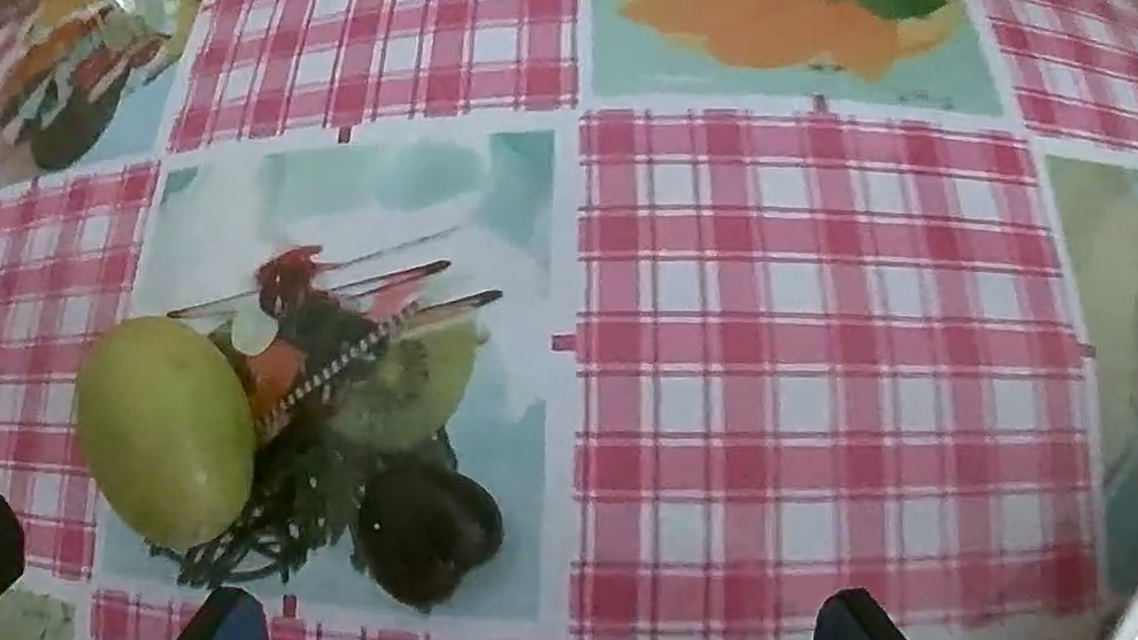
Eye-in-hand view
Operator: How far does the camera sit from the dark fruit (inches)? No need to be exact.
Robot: 5
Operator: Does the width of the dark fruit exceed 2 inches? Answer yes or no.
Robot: no
